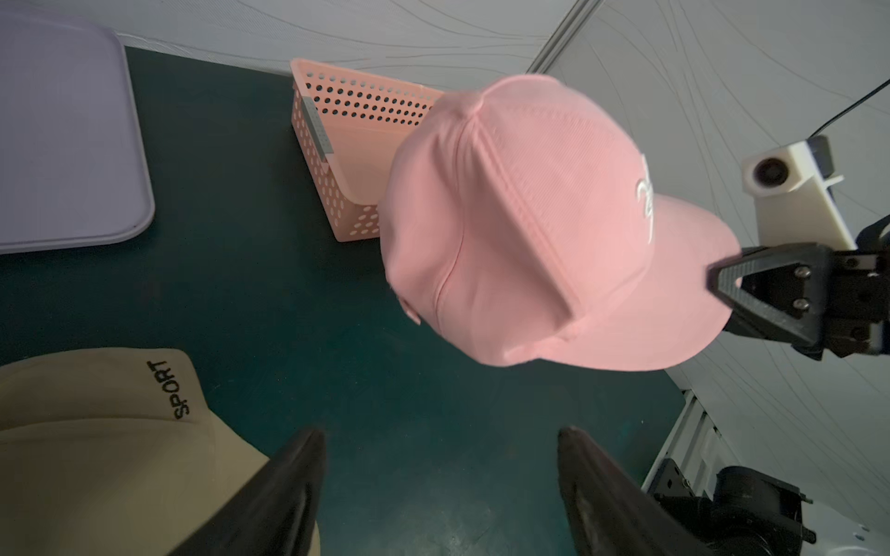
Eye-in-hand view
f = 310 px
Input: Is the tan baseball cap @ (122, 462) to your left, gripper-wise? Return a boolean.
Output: true
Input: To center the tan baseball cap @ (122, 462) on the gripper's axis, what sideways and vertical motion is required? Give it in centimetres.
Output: Shift 18 cm to the left and 8 cm down.
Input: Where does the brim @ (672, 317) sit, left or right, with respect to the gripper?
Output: Hmm, right.
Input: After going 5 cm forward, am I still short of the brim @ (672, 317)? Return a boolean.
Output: true
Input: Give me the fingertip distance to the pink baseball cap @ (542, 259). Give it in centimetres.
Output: My estimate: 8 cm.
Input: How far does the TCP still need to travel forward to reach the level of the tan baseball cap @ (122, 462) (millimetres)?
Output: 47 mm more.
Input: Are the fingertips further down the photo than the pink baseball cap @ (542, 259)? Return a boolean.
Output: True.
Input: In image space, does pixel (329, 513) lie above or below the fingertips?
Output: In the image, pixel (329, 513) is below the fingertips.
